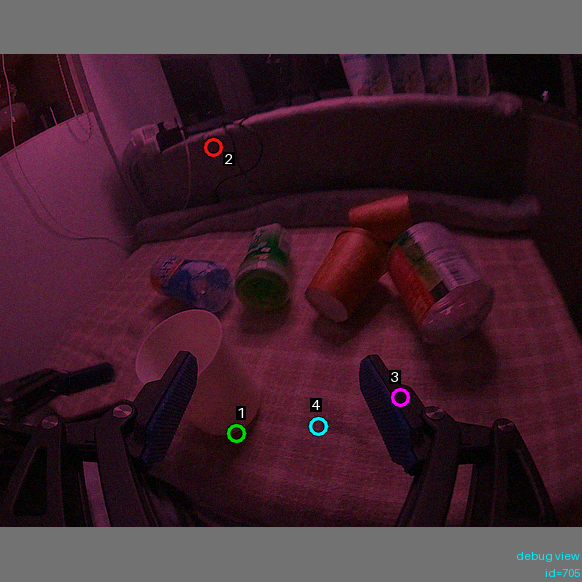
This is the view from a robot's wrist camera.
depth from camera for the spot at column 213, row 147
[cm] It's about 45.0 centimetres away.
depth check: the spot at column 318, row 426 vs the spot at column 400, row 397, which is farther The spot at column 318, row 426 is deeper.
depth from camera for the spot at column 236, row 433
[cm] I'd say 21.3 centimetres.
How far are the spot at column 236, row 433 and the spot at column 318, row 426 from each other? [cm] I get 7.2 centimetres.
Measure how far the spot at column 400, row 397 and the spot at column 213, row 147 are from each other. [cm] Approximately 51.3 centimetres.
